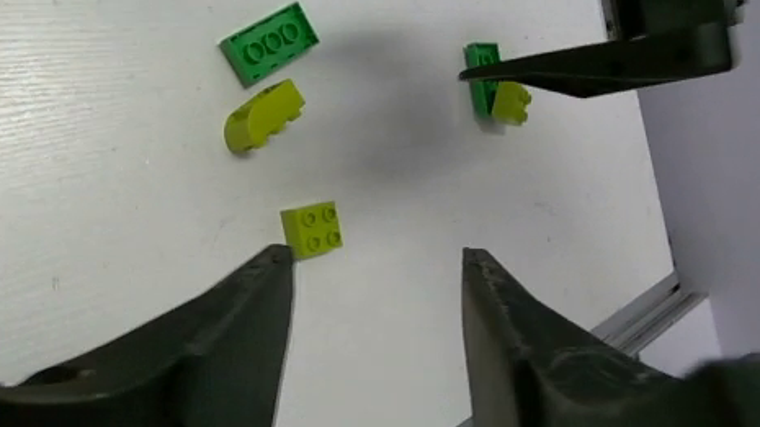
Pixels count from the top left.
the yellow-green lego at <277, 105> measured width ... 2.5 centimeters.
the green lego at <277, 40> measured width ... 3.0 centimeters.
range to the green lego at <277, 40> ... 42.8 centimeters.
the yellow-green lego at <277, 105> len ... 5.5 centimeters.
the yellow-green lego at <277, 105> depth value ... 39.6 centimeters.
